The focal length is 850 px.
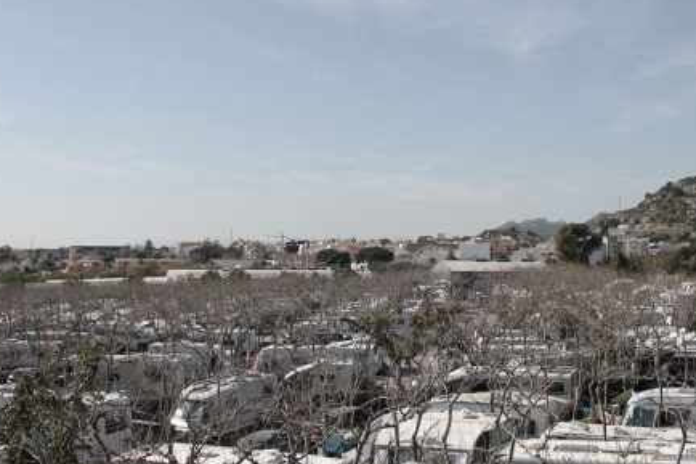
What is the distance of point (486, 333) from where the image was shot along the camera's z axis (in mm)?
22278

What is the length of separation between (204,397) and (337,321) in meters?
15.1

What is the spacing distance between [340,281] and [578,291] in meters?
16.8

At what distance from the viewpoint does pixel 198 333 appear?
30933mm

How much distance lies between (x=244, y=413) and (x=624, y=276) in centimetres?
3966

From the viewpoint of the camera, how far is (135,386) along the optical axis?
64.2 ft

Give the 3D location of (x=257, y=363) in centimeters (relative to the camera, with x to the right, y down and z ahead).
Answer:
(-268, 388, 2508)

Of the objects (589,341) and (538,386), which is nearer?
(538,386)

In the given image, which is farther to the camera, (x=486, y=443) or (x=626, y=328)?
(x=626, y=328)

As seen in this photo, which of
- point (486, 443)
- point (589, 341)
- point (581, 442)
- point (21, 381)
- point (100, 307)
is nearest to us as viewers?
point (21, 381)

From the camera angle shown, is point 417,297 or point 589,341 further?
point 417,297

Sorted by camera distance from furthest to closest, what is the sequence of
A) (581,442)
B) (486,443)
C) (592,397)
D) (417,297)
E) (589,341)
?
(417,297), (589,341), (592,397), (486,443), (581,442)

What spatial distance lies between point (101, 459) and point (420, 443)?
6.55 meters

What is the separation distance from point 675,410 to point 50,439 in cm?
989

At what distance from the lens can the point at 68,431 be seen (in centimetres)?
676

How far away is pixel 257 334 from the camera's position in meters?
31.5

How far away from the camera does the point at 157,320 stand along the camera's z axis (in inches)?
1398

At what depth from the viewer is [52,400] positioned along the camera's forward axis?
273 inches

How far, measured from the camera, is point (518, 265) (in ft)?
226

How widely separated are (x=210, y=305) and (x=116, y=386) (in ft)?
52.2

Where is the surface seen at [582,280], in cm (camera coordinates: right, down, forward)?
(1251, 256, 4554)

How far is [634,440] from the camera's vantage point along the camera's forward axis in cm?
1200

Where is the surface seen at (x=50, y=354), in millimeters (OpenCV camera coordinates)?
(-2759, 1131, 7829)
